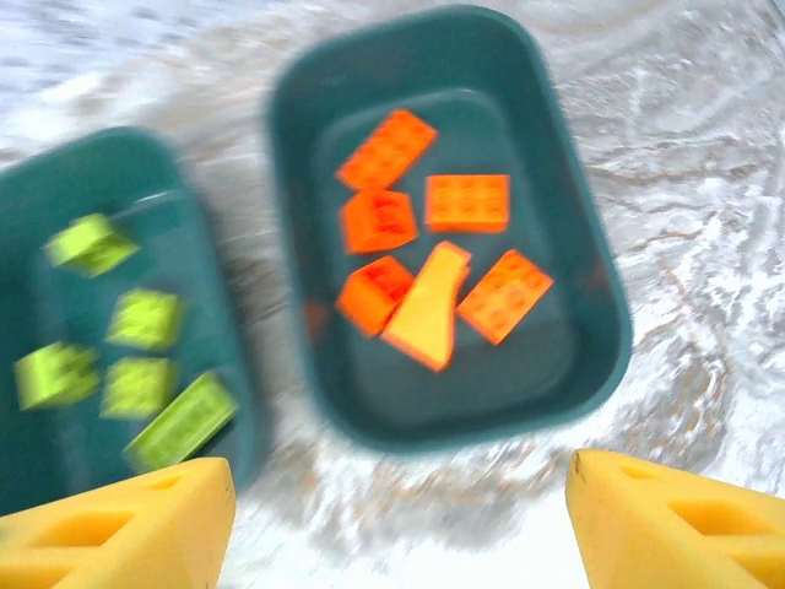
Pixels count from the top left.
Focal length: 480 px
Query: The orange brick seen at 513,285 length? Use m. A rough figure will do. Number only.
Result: 0.05
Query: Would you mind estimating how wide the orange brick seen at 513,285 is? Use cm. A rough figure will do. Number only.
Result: 3
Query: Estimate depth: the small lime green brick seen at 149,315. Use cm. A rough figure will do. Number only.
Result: 31
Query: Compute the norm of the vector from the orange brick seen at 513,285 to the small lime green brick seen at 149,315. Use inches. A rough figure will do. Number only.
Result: 9
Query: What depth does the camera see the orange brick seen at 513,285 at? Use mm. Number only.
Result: 281
